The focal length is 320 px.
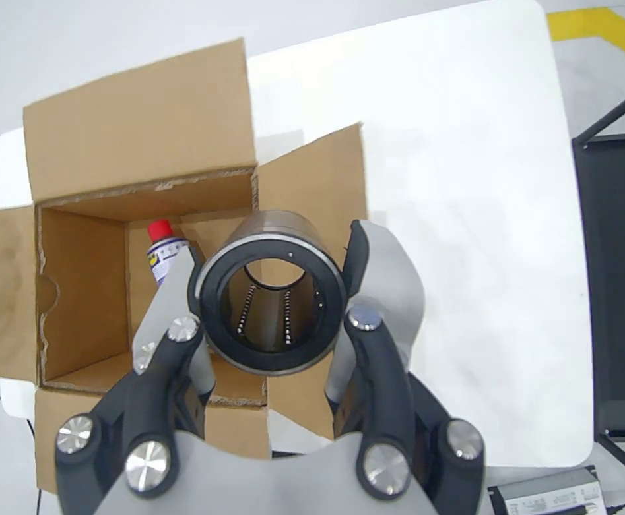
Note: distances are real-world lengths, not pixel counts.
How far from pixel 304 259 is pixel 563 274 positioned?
0.424m

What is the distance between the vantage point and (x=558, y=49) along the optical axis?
3.383 ft

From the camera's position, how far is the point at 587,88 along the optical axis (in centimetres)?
100.6

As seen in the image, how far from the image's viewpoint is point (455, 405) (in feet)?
1.371

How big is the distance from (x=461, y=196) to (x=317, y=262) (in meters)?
0.377

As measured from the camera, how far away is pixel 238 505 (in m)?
0.053

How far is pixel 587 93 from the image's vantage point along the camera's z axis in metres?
1.005

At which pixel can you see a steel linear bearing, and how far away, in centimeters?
(271, 309), 13.5 centimeters

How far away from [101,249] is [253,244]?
0.467 metres

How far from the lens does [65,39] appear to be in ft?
4.381

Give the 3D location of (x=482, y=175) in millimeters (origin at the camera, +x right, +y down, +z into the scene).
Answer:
(215, -104, 410)

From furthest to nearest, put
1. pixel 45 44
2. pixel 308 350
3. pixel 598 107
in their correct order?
pixel 45 44
pixel 598 107
pixel 308 350

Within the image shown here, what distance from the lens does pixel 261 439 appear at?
29.3 centimetres

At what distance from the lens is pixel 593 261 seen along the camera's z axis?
0.904m

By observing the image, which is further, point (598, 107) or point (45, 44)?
point (45, 44)

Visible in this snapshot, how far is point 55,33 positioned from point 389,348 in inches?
84.37

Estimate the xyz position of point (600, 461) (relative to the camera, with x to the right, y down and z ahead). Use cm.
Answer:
(82.2, 58.3, 89.0)

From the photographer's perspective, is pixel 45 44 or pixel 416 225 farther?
pixel 45 44
